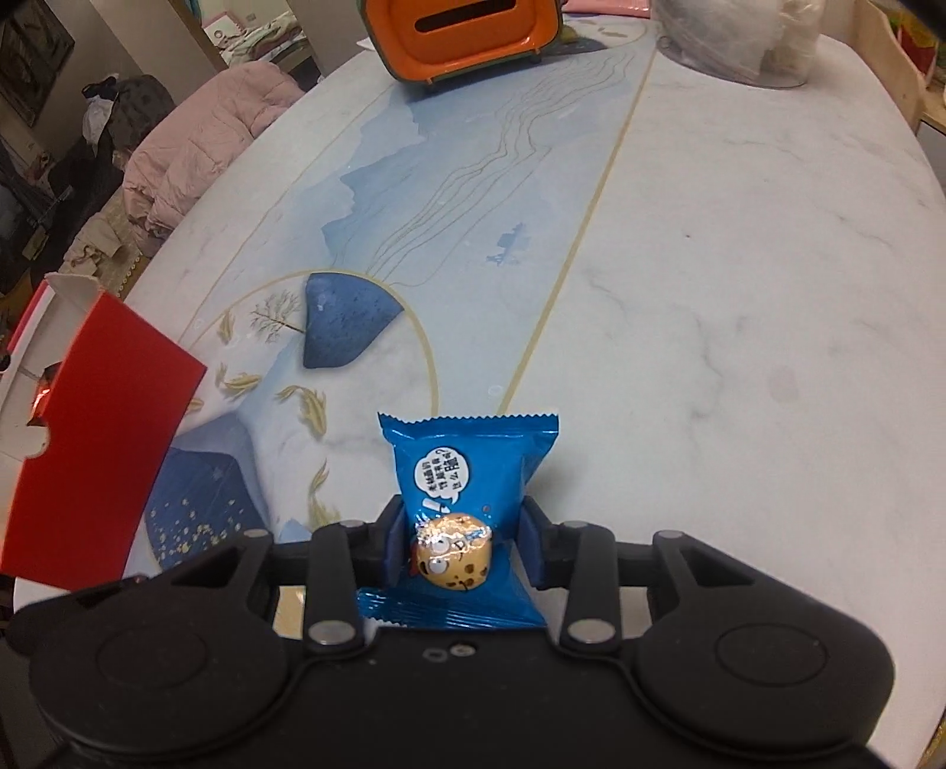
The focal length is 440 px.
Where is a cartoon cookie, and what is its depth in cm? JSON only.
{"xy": [454, 546], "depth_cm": 12.2}
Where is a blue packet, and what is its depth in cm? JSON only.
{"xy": [465, 471], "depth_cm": 13.7}
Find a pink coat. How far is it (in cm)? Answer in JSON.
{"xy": [205, 134], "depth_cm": 72.4}
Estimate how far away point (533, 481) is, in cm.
19.4
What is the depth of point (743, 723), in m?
0.033
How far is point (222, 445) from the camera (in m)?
0.256
